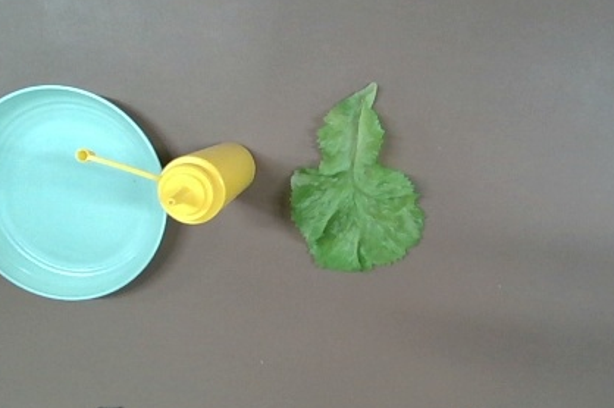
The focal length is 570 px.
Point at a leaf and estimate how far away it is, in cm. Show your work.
Position in the image: (357, 216)
Edge pixels: (324, 123), (377, 265)
Apparent span = √((377 - 324)² + (265 - 123)²) = 152 px
True span ≈ 14.0 cm
Depth = focal length · true span / apparent span = 570 · 14.0 / 152 = 52.5 cm
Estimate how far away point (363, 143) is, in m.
0.502
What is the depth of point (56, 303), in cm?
56.6
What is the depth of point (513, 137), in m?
0.510
